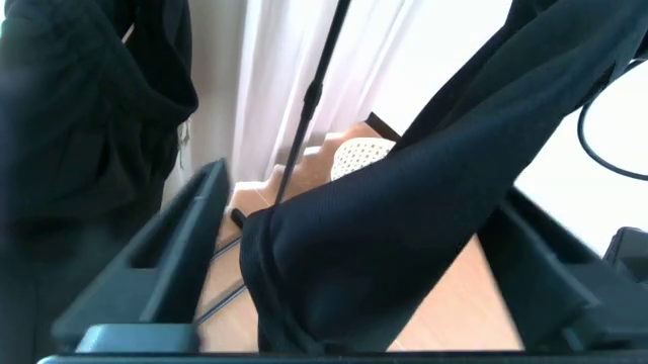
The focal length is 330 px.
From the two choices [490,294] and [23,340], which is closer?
[23,340]

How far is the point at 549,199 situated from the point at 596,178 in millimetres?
197

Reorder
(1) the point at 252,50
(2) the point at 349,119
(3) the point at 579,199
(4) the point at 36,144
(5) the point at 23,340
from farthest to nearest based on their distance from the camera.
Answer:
(2) the point at 349,119, (3) the point at 579,199, (1) the point at 252,50, (5) the point at 23,340, (4) the point at 36,144

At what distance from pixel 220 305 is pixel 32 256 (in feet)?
3.260

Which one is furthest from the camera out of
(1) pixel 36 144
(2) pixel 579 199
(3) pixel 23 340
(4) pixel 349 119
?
(4) pixel 349 119

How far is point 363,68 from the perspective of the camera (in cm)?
132.0

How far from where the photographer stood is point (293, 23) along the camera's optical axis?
828 millimetres

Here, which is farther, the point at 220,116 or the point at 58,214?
the point at 220,116

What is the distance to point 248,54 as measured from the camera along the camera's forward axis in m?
0.810

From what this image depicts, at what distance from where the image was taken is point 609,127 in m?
1.119

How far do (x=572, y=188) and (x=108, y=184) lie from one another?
5.190 ft

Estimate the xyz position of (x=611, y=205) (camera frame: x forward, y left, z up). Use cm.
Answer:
(124.0, -112.1, -9.0)

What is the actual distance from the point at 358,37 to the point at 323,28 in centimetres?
21.9

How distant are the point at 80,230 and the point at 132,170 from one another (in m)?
0.071

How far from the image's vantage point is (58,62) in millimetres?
241

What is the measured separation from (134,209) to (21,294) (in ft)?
0.435

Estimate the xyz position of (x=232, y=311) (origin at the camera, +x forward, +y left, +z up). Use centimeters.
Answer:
(116.0, 31.5, -46.3)

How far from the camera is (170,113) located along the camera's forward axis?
0.335 m

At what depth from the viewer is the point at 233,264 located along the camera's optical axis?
1.248m

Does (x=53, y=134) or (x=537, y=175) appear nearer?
(x=53, y=134)

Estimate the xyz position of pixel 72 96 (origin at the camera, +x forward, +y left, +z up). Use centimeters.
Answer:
(25.6, 19.7, 6.8)

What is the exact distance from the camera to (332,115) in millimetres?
1477

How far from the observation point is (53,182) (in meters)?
0.246
